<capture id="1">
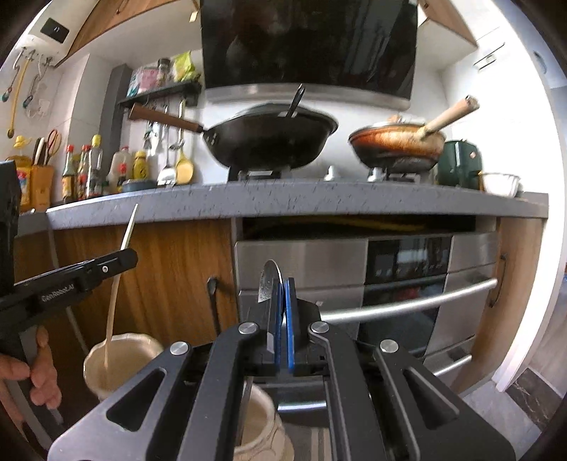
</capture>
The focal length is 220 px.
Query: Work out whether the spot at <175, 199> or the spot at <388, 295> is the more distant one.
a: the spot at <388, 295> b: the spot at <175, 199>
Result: a: the spot at <388, 295>
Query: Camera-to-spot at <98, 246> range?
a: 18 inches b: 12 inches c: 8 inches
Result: b: 12 inches
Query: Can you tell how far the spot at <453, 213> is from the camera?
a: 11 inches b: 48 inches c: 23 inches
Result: a: 11 inches
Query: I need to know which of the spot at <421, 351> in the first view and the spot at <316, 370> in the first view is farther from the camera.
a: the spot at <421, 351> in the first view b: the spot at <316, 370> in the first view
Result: a: the spot at <421, 351> in the first view
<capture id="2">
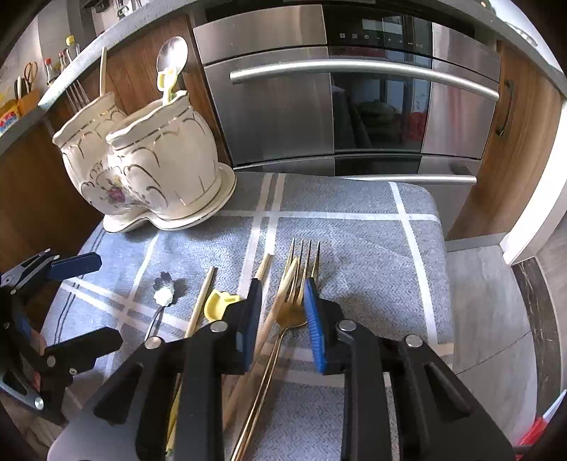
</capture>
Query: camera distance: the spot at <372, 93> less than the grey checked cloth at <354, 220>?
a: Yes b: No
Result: b: No
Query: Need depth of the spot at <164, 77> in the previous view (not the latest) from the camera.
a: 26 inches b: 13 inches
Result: a: 26 inches
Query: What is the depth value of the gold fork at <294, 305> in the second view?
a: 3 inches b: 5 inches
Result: b: 5 inches
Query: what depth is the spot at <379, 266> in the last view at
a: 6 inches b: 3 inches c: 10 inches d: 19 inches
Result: a: 6 inches
